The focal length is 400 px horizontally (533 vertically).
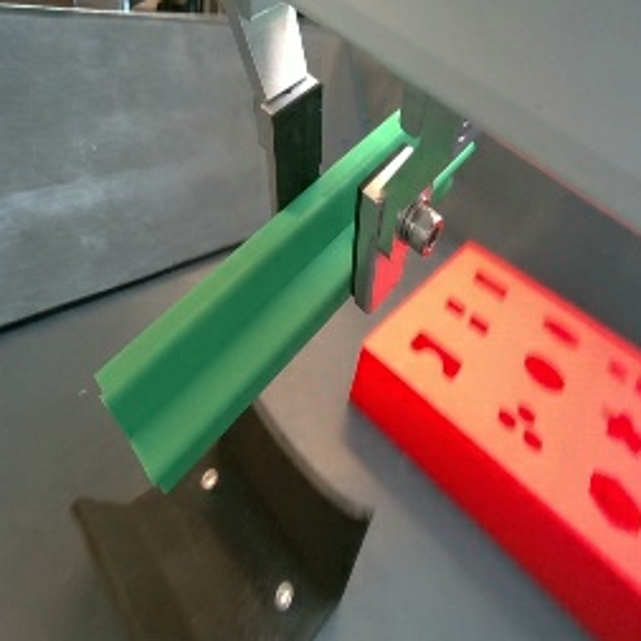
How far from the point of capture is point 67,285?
0.342 meters

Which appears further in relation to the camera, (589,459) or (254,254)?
(589,459)

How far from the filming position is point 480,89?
0.209ft

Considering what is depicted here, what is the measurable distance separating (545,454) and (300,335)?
9.40 inches

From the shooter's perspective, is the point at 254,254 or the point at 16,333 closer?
the point at 254,254

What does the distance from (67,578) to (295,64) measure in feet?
0.780

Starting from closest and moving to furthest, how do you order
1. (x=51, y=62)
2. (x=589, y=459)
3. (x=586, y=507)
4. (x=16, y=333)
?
(x=586, y=507), (x=589, y=459), (x=16, y=333), (x=51, y=62)

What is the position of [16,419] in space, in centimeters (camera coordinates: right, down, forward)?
(-21.3, 5.2, 27.1)

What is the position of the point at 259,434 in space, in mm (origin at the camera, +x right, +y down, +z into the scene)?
(-38, 54, 249)

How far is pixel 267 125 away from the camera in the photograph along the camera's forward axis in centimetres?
12.7

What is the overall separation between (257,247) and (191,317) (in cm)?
2.8

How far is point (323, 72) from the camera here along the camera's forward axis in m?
0.589

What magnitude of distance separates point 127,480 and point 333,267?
204 millimetres

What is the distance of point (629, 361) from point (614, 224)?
14.1cm

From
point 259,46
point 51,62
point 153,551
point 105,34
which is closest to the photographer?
point 259,46

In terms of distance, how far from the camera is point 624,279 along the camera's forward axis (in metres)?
0.459

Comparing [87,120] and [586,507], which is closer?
[586,507]

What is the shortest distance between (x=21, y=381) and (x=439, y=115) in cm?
32.5

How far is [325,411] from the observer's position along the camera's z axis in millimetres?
336

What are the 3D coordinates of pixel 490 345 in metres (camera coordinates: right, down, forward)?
(0.152, 0.017, 0.355)

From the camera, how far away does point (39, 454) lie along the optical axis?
0.260 m

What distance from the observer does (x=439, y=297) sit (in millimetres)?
388

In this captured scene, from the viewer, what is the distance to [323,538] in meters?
0.228
